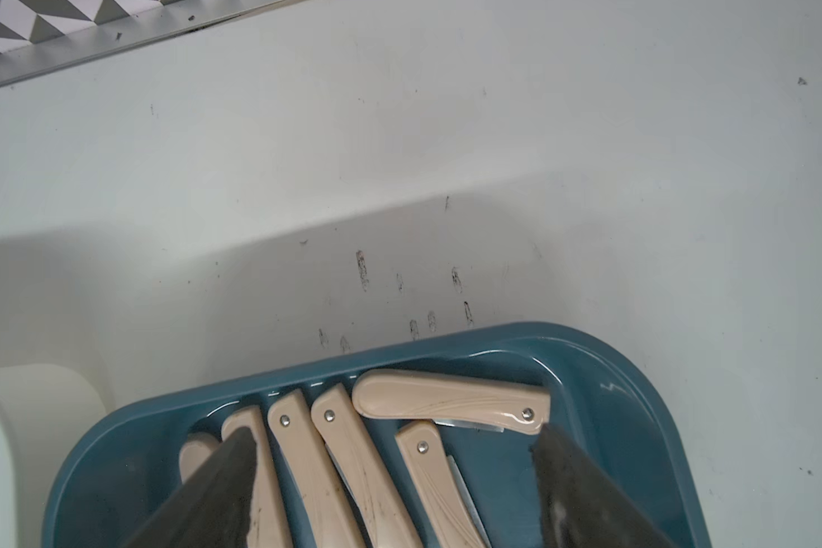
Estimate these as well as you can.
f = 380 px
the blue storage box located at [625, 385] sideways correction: Right: 94 millimeters
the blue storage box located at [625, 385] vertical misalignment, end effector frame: Down: 24 millimeters
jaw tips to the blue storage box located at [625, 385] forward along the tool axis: 41 millimeters
